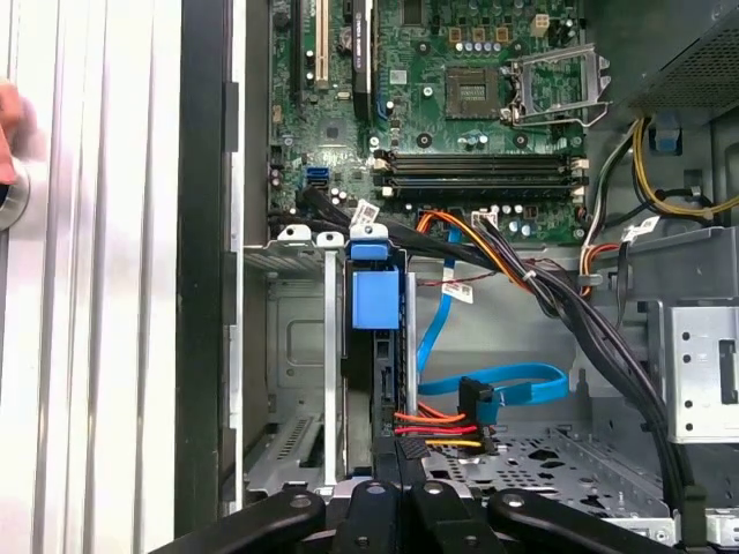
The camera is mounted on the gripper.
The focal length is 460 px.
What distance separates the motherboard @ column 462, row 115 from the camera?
35.3 cm

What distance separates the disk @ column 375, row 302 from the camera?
20.8 cm

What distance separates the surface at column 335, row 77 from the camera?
35.6 cm

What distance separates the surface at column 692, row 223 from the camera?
30.0 cm

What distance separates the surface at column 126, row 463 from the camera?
36.1 cm

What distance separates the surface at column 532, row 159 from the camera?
34.7 cm

